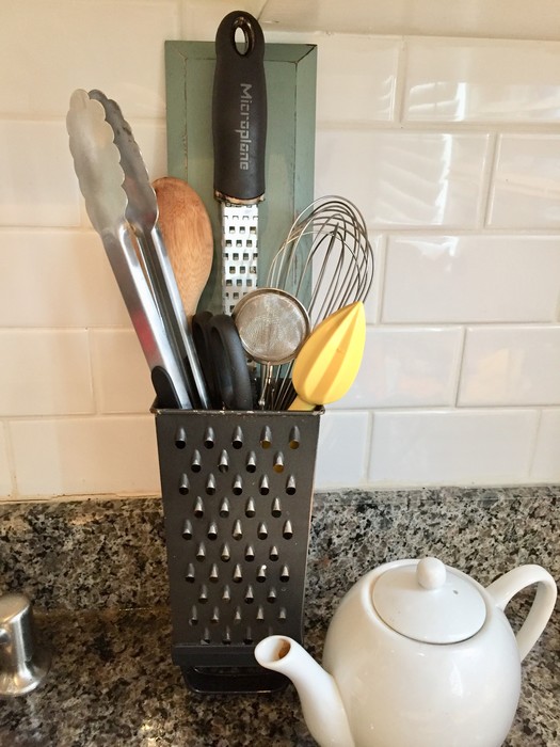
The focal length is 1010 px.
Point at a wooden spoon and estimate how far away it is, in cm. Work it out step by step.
Position in the image: (186, 237)
Endpoints: (173, 176), (194, 313)
Apparent size = √((194 - 173)² + (313 - 176)²) = 139 px
Real size ≈ 10.0 cm
Depth = focal length · real size / apparent size = 1010 · 10.0 / 139 = 72.7 cm
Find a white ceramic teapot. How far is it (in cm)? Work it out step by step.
Position in the image: (417, 658)
Endpoints: (300, 693), (547, 620)
Apparent size = √((547 - 300)² + (693 - 620)²) = 258 px
Real size ≈ 16.7 cm
Depth = focal length · real size / apparent size = 1010 · 16.7 / 258 = 65.4 cm
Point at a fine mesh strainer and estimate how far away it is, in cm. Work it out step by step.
Position in the image: (271, 331)
Endpoints: (269, 402), (272, 288)
Apparent size = √((272 - 269)² + (402 - 288)²) = 114 px
Real size ≈ 7.9 cm
Depth = focal length · real size / apparent size = 1010 · 7.9 / 114 = 70.0 cm
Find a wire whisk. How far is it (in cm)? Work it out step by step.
Position in the image: (322, 268)
Endpoints: (275, 409), (344, 197)
Apparent size = √((344 - 275)² + (409 - 197)²) = 223 px
Real size ≈ 17.2 cm
Depth = focal length · real size / apparent size = 1010 · 17.2 / 223 = 77.9 cm
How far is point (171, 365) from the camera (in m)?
0.674
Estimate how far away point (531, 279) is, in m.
0.818
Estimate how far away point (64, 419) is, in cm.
81.7
